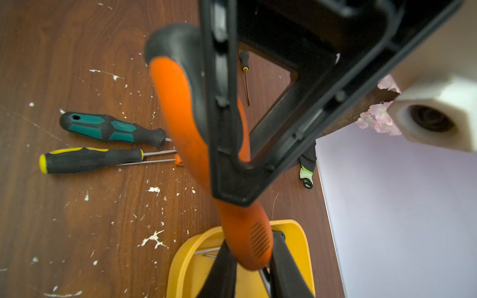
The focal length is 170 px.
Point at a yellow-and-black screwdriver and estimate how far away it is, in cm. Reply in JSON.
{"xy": [87, 159], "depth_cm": 18.7}
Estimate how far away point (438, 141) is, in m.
0.086
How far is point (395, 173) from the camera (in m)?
0.452
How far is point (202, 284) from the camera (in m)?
0.243
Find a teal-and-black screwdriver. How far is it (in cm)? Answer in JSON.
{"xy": [111, 130], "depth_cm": 21.1}
